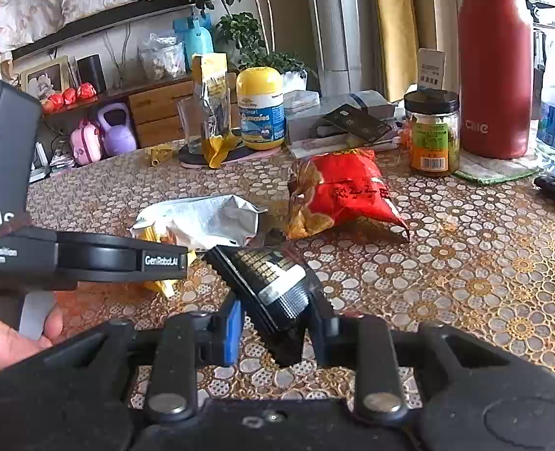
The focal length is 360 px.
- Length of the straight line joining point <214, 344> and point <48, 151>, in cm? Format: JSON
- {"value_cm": 192.2}
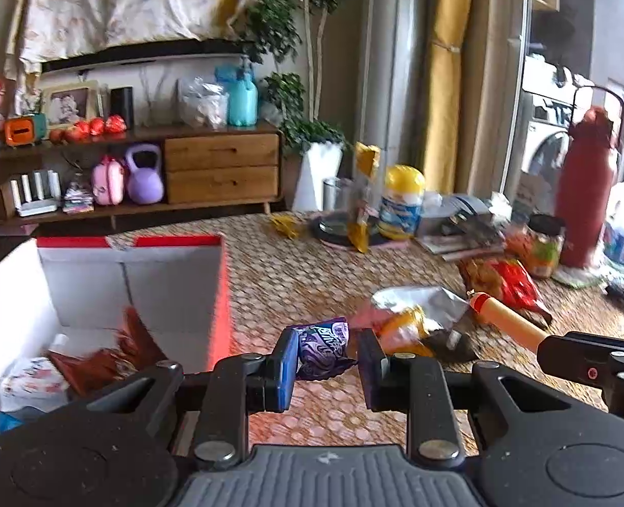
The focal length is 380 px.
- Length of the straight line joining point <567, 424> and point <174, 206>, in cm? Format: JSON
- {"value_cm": 162.7}
